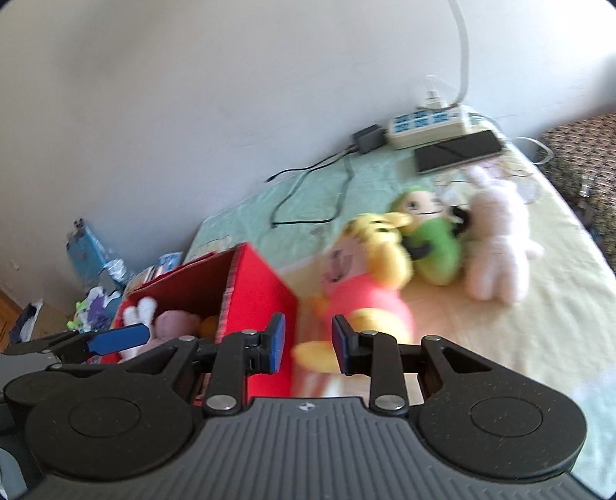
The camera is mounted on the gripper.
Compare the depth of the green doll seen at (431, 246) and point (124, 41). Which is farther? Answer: Point (124, 41) is the more distant one.
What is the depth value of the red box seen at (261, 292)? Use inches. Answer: Depth: 13.2 in.
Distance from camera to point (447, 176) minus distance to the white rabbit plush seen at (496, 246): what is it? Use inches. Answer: 6.8 in more distance.
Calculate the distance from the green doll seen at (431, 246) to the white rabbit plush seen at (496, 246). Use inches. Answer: 2.9 in
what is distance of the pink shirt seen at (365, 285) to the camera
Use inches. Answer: Somewhere near 10.8 in.
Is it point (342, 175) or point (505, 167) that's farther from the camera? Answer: Point (342, 175) is further.
